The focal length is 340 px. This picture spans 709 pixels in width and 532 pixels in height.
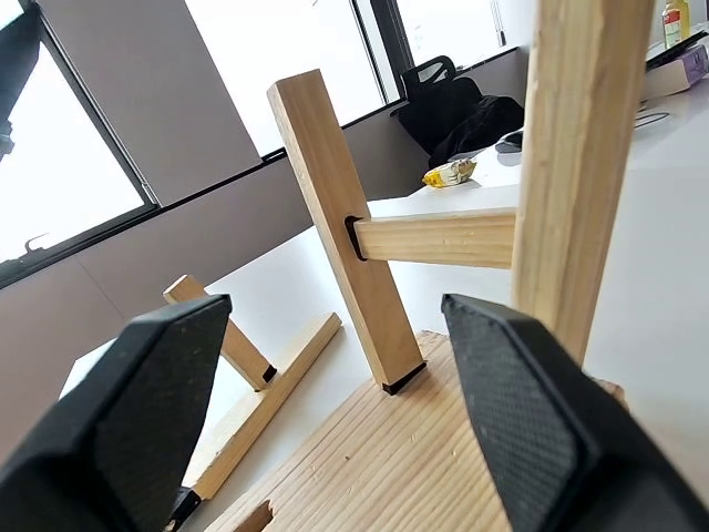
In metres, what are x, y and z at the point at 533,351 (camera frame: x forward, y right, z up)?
(0.065, 0.037, -0.013)

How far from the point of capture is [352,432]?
21.7 centimetres

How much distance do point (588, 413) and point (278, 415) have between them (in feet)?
0.951

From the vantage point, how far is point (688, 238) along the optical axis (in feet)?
0.931

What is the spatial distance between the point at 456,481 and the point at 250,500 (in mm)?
123

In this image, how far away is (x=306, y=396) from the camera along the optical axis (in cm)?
31.4

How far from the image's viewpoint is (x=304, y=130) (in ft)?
0.652

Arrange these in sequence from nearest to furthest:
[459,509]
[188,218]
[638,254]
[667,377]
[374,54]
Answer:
[459,509]
[667,377]
[638,254]
[188,218]
[374,54]

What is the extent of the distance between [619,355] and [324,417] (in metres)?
0.215

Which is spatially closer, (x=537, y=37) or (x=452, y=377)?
(x=537, y=37)

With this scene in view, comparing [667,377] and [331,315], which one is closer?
[667,377]

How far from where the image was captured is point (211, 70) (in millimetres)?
1333

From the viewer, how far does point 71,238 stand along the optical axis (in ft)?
4.170

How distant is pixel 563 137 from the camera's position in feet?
0.314

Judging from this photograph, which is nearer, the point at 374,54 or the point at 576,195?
the point at 576,195

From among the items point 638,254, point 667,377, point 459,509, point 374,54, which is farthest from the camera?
point 374,54

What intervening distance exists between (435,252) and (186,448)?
131mm

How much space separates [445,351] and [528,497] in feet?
0.618

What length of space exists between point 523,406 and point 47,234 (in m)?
1.677

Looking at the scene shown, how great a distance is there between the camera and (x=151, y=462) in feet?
0.217

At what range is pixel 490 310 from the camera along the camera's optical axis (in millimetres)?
81

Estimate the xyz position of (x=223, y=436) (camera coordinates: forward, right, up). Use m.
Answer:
(0.284, -0.101, -0.127)

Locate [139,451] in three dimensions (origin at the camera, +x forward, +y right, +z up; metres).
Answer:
(0.063, -0.038, -0.031)
